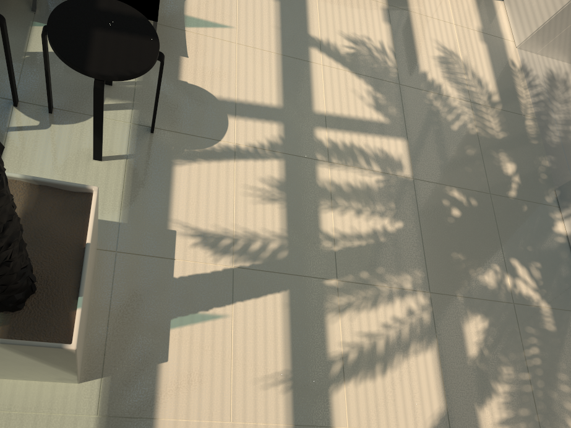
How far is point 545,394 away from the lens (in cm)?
419

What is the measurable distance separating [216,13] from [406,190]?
7.78 ft

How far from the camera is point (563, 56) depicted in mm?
6777

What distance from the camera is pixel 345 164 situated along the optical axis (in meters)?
4.83

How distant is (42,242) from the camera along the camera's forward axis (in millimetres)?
2904

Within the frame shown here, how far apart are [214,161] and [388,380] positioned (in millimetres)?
2154

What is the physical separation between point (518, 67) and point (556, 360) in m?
3.51

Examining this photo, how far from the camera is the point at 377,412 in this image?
3644 mm

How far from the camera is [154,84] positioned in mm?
4608

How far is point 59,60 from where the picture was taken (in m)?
4.42

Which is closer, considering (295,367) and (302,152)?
(295,367)

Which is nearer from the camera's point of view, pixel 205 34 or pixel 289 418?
pixel 289 418

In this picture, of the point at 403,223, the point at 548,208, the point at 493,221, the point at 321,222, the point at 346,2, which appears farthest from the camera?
the point at 346,2

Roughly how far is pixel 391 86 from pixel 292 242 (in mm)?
2215

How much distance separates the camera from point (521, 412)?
13.2ft

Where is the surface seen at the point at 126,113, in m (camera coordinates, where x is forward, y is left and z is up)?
(4.36, 1.23, 0.76)

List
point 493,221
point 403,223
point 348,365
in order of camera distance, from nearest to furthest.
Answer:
point 348,365 < point 403,223 < point 493,221

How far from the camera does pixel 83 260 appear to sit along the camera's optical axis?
9.65 feet

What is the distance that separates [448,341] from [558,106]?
351cm

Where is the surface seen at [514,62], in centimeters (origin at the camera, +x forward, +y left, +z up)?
(649, -256, 166)

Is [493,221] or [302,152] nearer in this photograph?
[302,152]

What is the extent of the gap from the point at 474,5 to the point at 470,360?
14.7 ft

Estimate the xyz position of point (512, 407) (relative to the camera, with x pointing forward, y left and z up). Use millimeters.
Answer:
(4020, -1766, -1490)
